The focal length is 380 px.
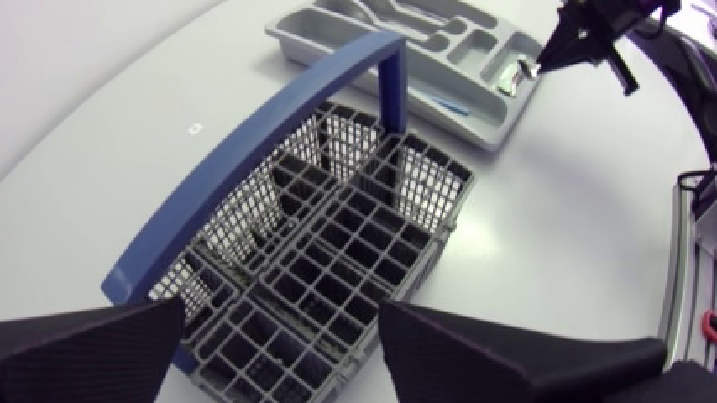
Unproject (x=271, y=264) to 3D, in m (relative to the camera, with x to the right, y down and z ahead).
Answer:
(-0.052, 0.038, 0.222)

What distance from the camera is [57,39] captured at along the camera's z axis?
423 mm

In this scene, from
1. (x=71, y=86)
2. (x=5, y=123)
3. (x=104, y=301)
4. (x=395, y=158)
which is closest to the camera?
(x=395, y=158)

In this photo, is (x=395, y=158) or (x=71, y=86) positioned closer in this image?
(x=395, y=158)

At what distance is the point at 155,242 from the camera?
12.9 centimetres

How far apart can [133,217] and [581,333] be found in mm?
496

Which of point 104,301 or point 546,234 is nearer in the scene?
point 104,301

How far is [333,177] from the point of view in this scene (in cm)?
25.9

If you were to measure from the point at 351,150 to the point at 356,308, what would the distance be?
0.13m

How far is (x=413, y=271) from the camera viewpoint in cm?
22.6

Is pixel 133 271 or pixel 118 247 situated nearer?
pixel 133 271

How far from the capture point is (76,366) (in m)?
0.05

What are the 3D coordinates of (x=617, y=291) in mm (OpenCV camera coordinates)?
(284, 92, 335)

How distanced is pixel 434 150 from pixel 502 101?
225 mm

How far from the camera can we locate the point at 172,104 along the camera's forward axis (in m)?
0.49

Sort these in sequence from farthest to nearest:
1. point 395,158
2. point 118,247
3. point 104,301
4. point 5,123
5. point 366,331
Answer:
point 5,123, point 118,247, point 104,301, point 395,158, point 366,331

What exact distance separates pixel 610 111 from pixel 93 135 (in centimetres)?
79.5

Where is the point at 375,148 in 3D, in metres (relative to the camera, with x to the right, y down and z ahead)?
(0.013, -0.038, 0.276)

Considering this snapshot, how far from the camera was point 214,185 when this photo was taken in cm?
13.9

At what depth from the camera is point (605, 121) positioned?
0.48m

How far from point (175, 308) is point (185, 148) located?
0.40 m

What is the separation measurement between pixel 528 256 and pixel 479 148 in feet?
0.47

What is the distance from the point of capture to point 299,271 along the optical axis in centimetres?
22.9
